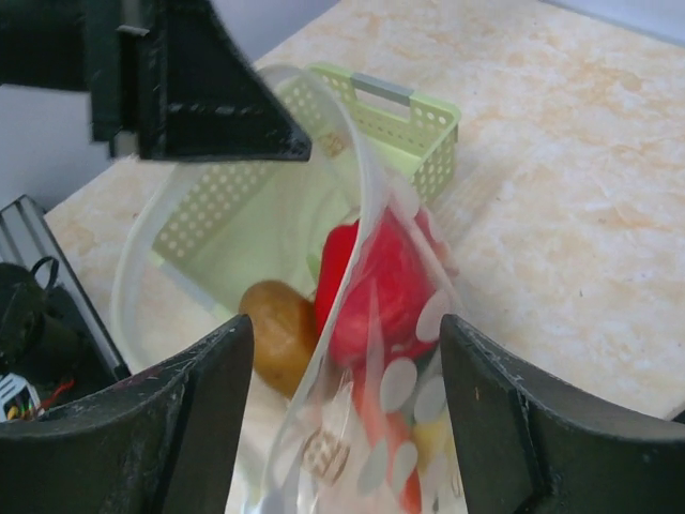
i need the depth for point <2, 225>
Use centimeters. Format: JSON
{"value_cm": 66.2}
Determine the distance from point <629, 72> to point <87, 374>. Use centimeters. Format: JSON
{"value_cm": 68.8}
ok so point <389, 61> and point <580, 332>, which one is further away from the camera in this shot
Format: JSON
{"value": "point <389, 61>"}
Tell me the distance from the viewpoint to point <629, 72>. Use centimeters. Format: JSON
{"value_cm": 52.6}
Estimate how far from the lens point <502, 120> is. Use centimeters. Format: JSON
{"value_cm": 53.6}
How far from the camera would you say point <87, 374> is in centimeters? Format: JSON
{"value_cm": 48.0}
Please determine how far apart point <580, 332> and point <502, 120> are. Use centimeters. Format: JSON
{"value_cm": 26.9}
